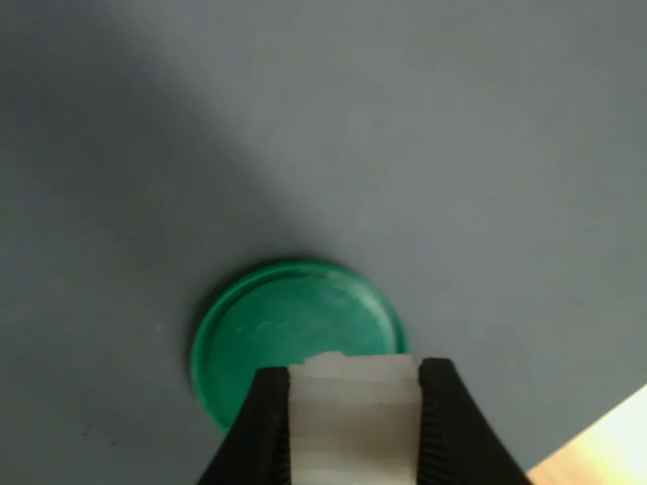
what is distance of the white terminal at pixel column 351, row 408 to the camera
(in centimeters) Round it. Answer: 11cm.
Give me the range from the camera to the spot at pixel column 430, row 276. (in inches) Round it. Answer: 10in.
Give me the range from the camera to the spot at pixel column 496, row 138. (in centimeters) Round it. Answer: 23cm.
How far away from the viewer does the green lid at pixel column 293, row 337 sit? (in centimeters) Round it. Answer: 24cm.
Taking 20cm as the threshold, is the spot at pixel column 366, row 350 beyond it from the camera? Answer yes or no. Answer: Yes.
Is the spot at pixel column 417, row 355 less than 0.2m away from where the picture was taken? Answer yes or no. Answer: No.
